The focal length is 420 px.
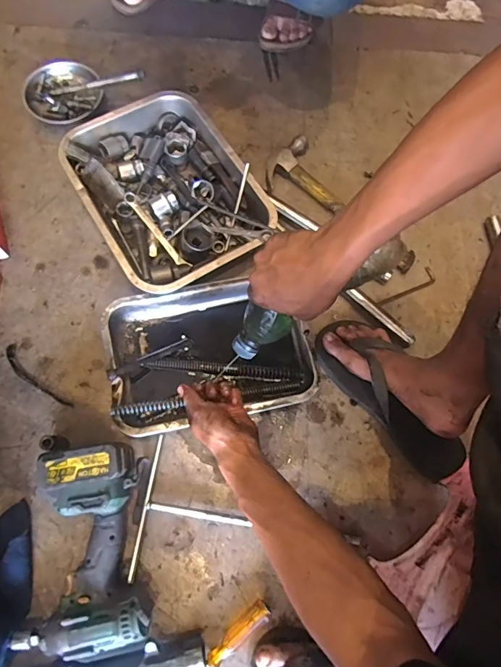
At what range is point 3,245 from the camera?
688 millimetres

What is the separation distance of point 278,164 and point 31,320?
1.674 ft

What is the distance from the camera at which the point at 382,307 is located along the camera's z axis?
70.1cm

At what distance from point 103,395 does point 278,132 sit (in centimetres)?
59.0

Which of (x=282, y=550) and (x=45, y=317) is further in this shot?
(x=45, y=317)

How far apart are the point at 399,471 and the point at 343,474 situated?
0.279 ft

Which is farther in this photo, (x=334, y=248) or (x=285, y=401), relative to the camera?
(x=285, y=401)

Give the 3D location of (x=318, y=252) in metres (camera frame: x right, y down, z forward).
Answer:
(0.058, -0.070, 0.359)

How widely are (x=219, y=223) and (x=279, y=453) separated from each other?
0.406 m

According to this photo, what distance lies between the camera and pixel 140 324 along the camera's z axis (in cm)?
67.2

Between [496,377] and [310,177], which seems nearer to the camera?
[496,377]

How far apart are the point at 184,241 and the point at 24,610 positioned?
551 mm

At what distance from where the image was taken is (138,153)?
0.767 metres

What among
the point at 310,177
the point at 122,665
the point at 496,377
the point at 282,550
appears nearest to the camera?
the point at 496,377

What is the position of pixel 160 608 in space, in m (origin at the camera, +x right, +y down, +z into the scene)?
(-0.122, 0.372, 0.563)

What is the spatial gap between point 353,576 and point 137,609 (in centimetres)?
29.7

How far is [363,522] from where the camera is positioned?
1.990 feet

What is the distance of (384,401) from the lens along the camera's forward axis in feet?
1.953

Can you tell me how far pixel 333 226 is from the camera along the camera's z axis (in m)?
0.351

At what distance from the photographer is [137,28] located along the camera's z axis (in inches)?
36.69

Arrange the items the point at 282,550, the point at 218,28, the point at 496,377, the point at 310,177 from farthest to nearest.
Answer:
the point at 218,28 > the point at 310,177 > the point at 282,550 > the point at 496,377

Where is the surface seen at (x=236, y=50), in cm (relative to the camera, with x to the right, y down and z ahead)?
(-3.0, -61.2, 89.8)

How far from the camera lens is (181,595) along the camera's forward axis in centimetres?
56.8
